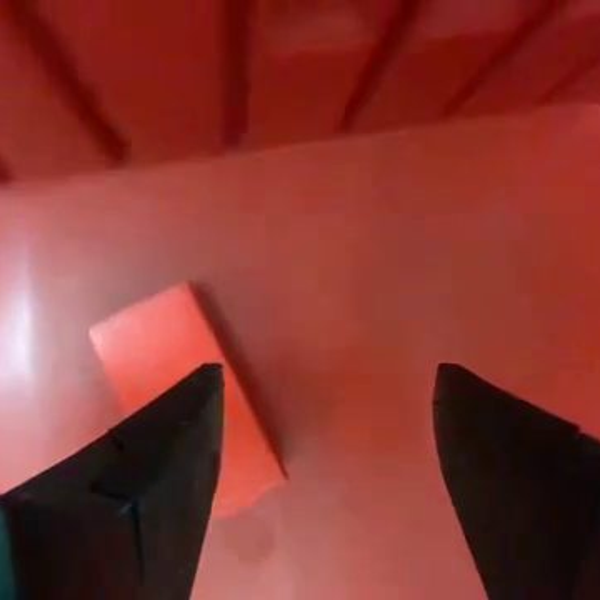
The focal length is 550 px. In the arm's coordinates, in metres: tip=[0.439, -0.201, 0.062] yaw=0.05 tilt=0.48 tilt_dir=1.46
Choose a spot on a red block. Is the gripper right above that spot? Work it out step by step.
Red block: pixel (159, 359)
Spot straight below the gripper: (307, 383)
Gap right in the image ~ -0.042 m
Gap up in the image ~ 0.007 m
Image right, in the arm's axes = (cos(yaw), sin(yaw)) = (cos(0.05), sin(0.05)) = (0.999, 0.050)
Image up, in the arm's axes = (-sin(yaw), cos(yaw)) = (-0.050, 0.999)
Move = gap right * image right + gap up * image up = -0.042 * (0.999, 0.050) + 0.007 * (-0.050, 0.999) = (-0.042, 0.005) m
Goal = tip + move = (0.439, -0.201) + (-0.042, 0.005) = (0.397, -0.196) m
Length of the move = sqrt((-0.042)**2 + 0.005**2) = 0.042 m
Lined up (within 0.02 m)? 0.042 >= 0.02, so no
